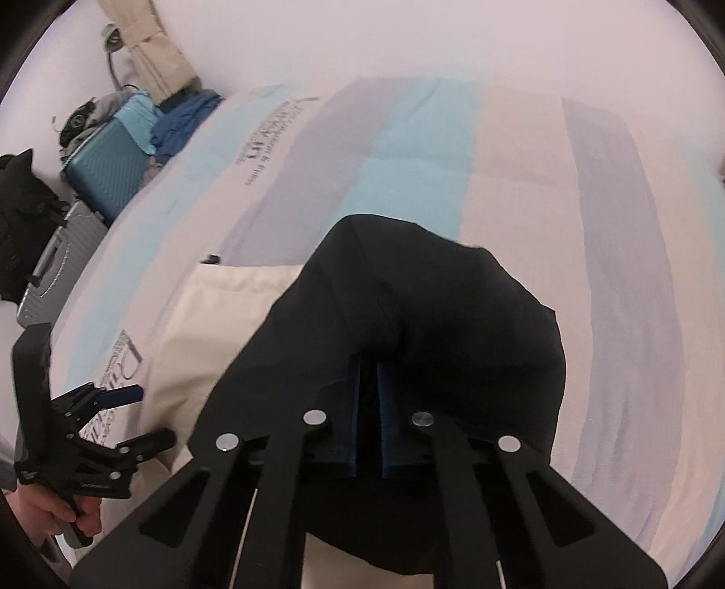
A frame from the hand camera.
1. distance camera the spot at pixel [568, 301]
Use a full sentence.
Seen from the camera, the spot at pixel [568, 301] lies at a depth of 20.9 cm.
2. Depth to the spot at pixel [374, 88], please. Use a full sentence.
The spot at pixel [374, 88] lies at roughly 46.7 cm from the camera.
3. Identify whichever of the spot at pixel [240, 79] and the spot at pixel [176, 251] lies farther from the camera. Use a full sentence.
Ranking the spot at pixel [240, 79] and the spot at pixel [176, 251] by depth, the farther comes out as the spot at pixel [240, 79].
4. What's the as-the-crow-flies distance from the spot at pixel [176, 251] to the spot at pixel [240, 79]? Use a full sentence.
In the real scene, the spot at pixel [176, 251] and the spot at pixel [240, 79] are separated by 62.9 cm, point to point.
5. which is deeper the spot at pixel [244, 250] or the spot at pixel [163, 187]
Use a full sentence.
Between the spot at pixel [163, 187] and the spot at pixel [244, 250], the one that lies farther from the camera is the spot at pixel [163, 187].
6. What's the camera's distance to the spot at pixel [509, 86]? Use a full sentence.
The range from the camera to the spot at pixel [509, 86] is 40.3 cm.
